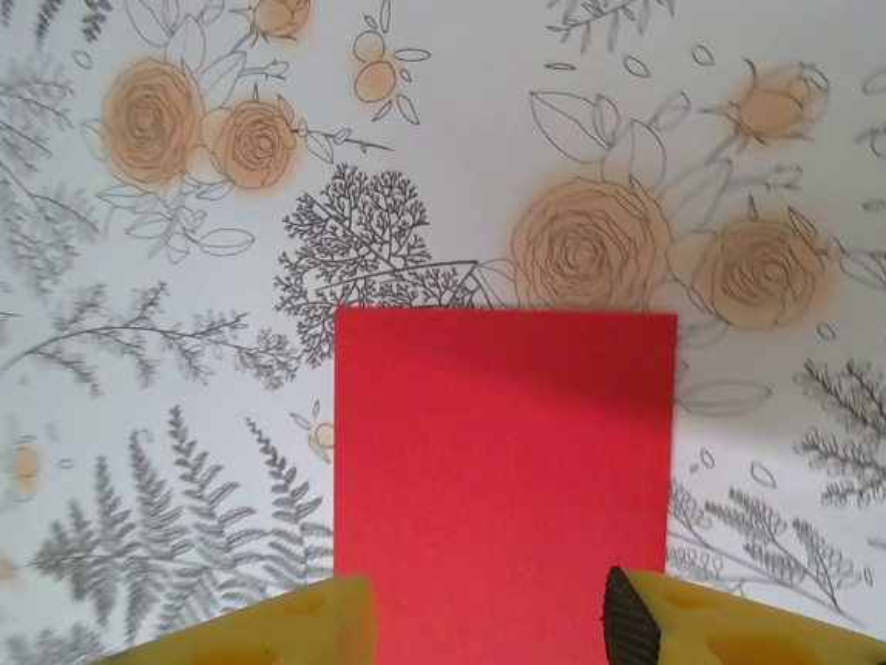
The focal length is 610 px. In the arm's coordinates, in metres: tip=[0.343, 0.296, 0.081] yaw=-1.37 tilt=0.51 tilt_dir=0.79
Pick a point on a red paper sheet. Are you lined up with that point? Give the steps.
Red paper sheet: pixel (503, 454)
Where the gripper would land: (568, 499)
Gap right in the image ≈ -0.018 m
Gap up in the image ≈ 0.012 m
Image right, in the arm's axes = (cos(yaw), sin(yaw)) = (cos(-1.37), sin(-1.37)) = (0.199, -0.980)
Image up, in the arm's axes = (-sin(yaw), cos(yaw)) = (0.980, 0.199)
Move = gap right × image right + gap up × image up = -0.018 × (0.199, -0.980) + 0.012 × (0.980, 0.199) = (0.008, 0.020) m
New position = tip + move = (0.343, 0.296) + (0.008, 0.020) = (0.351, 0.316) m
Distance to move = √(0.008² + 0.020²) = 0.022 m
Lined up (within 0.02 m)? 0.022 ≥ 0.02, so no
